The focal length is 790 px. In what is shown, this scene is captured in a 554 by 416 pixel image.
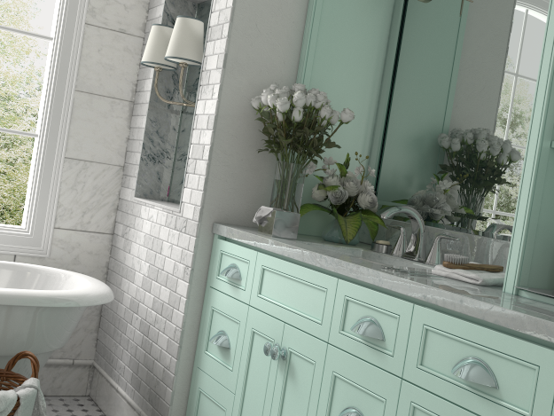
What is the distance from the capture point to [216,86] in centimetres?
342

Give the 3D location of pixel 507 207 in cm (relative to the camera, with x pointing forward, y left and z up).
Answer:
(288, -86, 0)

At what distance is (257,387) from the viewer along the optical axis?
2.92m

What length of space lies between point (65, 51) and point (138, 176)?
777mm

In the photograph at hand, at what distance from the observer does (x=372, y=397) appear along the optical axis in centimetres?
228

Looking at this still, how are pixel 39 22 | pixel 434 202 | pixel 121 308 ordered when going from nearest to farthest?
pixel 434 202 < pixel 121 308 < pixel 39 22

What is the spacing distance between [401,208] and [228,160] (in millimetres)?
870

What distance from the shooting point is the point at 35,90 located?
30.0 ft

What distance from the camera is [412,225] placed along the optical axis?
3.03 m

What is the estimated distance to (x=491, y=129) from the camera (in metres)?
3.01

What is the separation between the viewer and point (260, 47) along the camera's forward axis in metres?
3.47

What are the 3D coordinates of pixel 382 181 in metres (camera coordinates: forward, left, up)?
(3.61, -0.49, 0.12)

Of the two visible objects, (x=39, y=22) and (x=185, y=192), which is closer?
(x=185, y=192)

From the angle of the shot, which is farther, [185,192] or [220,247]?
[185,192]

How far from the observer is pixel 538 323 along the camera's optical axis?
174cm

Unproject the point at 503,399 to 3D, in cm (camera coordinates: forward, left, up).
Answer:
(182, -53, -45)

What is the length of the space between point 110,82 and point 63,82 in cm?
25

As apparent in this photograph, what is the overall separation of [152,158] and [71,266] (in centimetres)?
76

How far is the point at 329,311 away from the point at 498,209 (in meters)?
0.84

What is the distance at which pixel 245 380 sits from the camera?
3003 millimetres

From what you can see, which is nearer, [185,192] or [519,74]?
[519,74]

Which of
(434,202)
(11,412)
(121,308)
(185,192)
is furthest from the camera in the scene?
(121,308)

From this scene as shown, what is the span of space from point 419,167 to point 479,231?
51 cm
